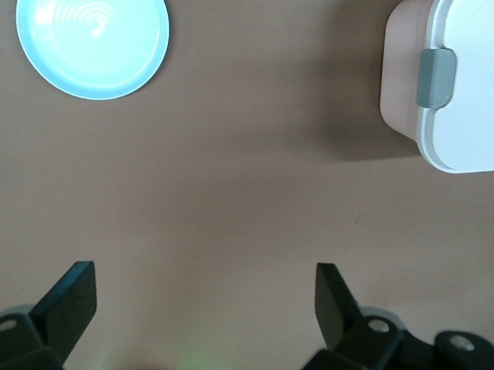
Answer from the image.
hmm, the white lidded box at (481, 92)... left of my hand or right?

right

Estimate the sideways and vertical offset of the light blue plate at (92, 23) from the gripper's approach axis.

16.6 cm to the left / 18.8 cm up

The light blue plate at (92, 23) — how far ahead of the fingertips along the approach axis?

approximately 33.3 cm

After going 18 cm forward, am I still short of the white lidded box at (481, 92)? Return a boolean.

true

